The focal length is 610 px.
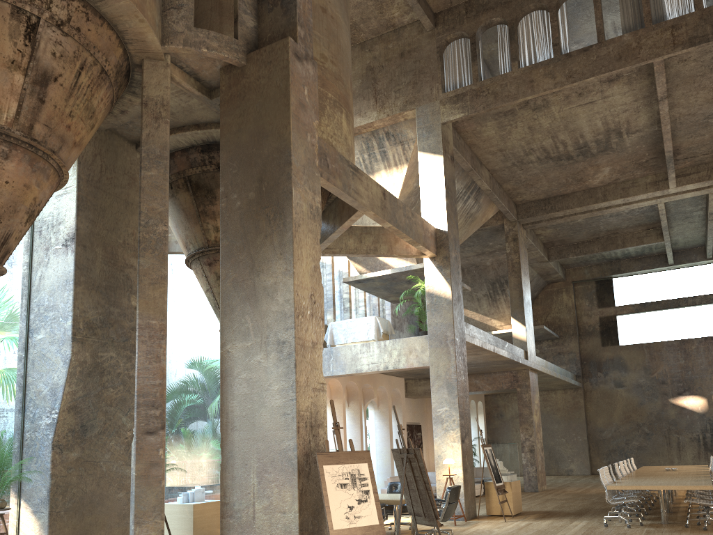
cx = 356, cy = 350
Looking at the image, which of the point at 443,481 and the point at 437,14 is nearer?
the point at 443,481

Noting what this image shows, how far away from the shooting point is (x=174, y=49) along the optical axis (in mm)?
7301

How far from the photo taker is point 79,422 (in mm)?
8564

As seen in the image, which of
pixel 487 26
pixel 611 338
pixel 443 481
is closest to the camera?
pixel 443 481

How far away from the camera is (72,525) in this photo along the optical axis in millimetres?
8387

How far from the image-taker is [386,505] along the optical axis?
37.0ft

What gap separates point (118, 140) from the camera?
9399 millimetres

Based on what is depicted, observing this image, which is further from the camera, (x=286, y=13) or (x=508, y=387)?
(x=508, y=387)

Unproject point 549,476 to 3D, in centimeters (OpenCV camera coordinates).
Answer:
(846, 554, 2680)

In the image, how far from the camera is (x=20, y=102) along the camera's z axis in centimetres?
629

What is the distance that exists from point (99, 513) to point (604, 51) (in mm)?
12546

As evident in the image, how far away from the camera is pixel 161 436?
6811 mm

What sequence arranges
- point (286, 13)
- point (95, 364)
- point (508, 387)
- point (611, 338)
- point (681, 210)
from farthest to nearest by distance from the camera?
point (611, 338)
point (681, 210)
point (508, 387)
point (95, 364)
point (286, 13)

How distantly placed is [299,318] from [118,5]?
385cm

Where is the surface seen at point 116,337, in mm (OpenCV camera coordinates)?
(-3518, -187, 8974)

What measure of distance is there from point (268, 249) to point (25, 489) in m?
4.87

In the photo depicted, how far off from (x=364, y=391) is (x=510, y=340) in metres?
11.4

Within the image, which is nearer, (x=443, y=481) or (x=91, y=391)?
(x=91, y=391)

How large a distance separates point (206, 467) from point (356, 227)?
128 ft

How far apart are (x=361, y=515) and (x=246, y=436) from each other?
1594 mm

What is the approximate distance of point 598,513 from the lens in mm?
13118

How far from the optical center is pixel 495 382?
20.0m

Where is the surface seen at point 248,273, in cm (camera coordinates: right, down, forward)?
(-128, -91, 722)
